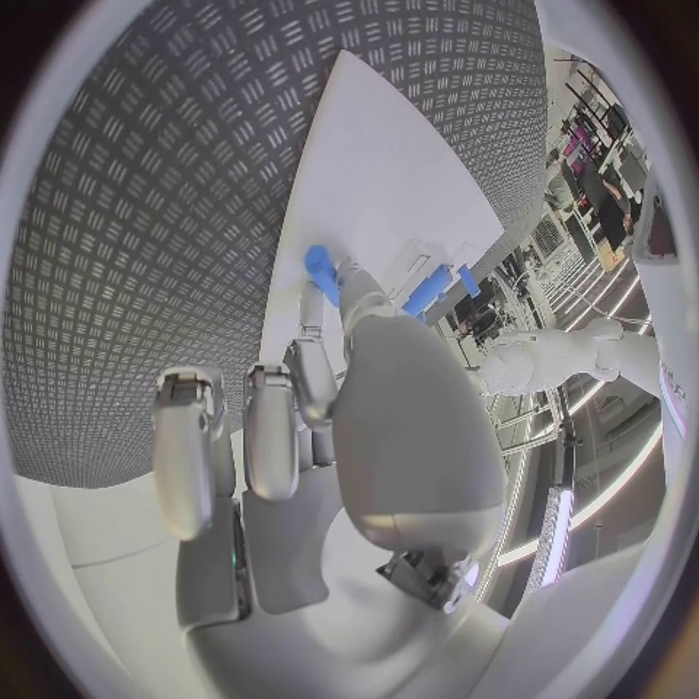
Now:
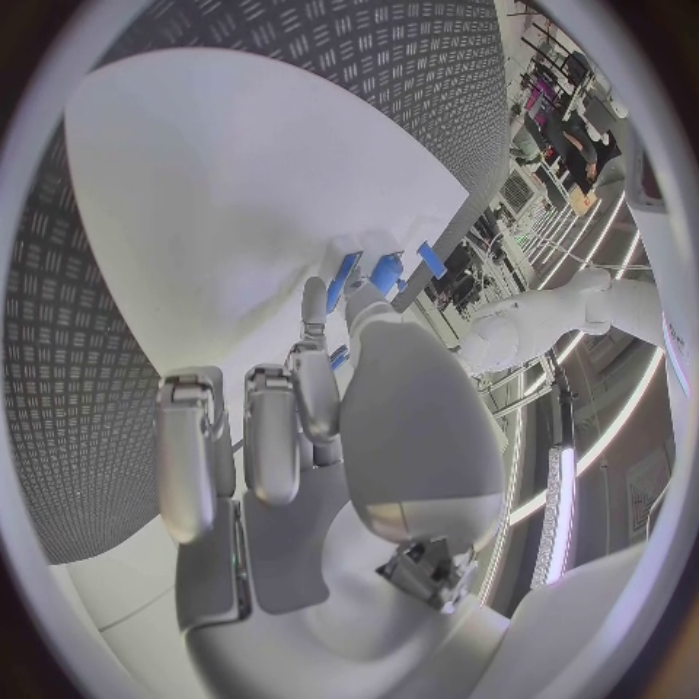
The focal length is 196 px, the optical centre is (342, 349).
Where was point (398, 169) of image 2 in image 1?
[462, 200]
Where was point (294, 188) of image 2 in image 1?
[408, 195]
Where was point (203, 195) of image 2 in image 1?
[368, 174]
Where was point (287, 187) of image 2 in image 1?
[406, 192]
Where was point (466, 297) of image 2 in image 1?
[486, 331]
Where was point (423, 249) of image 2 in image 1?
[462, 270]
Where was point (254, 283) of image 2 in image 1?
[361, 250]
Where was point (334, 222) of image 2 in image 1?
[418, 226]
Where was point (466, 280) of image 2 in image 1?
[488, 314]
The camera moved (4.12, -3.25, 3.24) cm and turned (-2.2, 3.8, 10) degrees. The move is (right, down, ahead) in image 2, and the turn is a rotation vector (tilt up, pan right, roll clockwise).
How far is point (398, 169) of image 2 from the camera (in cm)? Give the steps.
Match in image 1: (462, 200)
Lens distortion: too large to triangulate
Depth ≈ 10.7 cm
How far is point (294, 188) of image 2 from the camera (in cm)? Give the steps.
Match in image 1: (408, 195)
Lens distortion: too large to triangulate
Depth ≈ 7.3 cm
